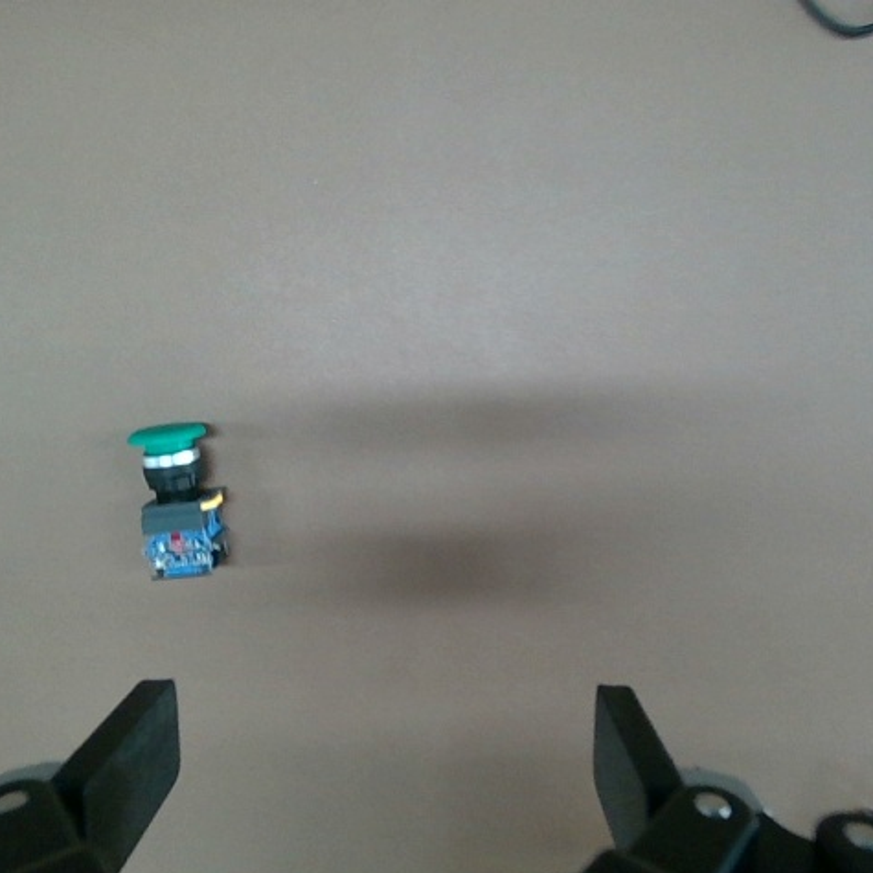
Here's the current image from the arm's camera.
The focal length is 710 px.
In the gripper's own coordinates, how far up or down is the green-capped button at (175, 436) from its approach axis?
Up 4.1 cm.

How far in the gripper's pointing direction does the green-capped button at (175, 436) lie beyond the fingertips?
Approximately 20.1 cm.

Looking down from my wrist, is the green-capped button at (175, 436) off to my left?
Yes.

